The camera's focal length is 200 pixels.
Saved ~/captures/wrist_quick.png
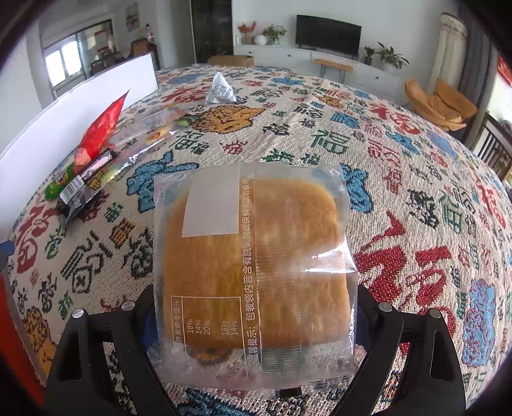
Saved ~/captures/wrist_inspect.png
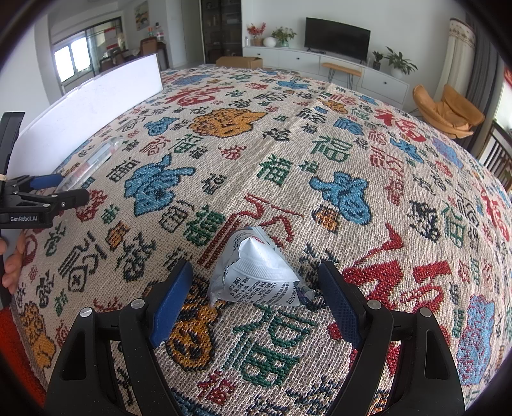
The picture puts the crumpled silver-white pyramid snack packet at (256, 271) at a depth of 8.3 cm.
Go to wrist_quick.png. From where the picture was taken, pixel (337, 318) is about 6.7 cm away.
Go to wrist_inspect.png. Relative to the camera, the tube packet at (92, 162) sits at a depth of 18.3 cm.
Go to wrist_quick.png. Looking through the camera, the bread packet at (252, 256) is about 7.8 cm away.
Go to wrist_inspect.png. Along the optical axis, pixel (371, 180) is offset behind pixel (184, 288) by 7.3 cm.
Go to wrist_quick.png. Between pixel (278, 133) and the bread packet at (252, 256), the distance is 17.2 cm.
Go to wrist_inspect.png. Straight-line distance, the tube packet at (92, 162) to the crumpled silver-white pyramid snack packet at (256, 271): 24.4 cm.
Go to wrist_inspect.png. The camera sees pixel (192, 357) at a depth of 8.4 cm.
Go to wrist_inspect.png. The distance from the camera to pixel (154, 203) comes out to 15.4 cm.
